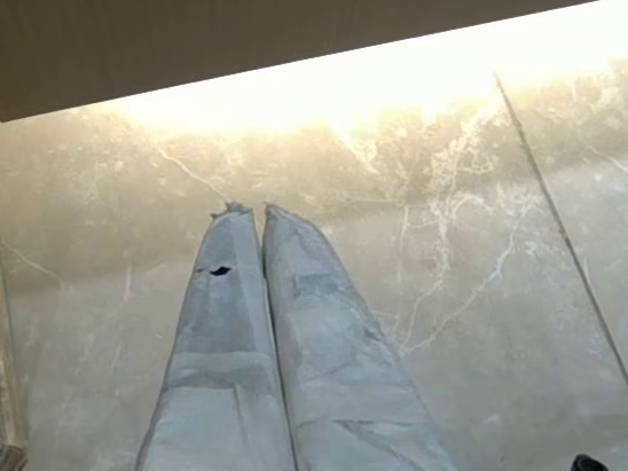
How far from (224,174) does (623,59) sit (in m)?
0.453

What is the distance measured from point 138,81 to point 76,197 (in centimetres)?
21.5

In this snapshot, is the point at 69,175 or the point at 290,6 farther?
the point at 69,175

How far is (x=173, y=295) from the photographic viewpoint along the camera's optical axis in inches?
27.18

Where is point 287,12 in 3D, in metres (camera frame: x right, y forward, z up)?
(-0.023, 0.532, 0.156)

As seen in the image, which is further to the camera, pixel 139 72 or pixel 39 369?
pixel 39 369

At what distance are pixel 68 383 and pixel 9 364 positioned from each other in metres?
0.055

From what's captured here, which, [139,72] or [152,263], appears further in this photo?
[152,263]

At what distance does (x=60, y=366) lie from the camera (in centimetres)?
64.6

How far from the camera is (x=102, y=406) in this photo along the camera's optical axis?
63.8cm

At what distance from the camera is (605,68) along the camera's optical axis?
33.98 inches

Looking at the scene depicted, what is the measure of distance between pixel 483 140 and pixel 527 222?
0.318ft

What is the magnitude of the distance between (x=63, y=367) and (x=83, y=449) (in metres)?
0.077

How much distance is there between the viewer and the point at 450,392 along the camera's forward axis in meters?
0.698

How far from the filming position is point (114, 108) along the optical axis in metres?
0.754

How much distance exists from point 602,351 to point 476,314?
0.387 ft

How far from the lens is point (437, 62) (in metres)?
0.834

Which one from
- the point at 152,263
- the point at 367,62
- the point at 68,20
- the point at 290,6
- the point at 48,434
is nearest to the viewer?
the point at 68,20

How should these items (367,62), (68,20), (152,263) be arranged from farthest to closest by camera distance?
(367,62) → (152,263) → (68,20)

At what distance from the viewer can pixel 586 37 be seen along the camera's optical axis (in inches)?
34.45

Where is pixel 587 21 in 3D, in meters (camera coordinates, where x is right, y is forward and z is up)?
(0.285, 0.873, 0.229)

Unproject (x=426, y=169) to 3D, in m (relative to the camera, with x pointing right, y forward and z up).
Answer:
(0.106, 0.783, 0.066)

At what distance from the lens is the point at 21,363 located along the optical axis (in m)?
0.640
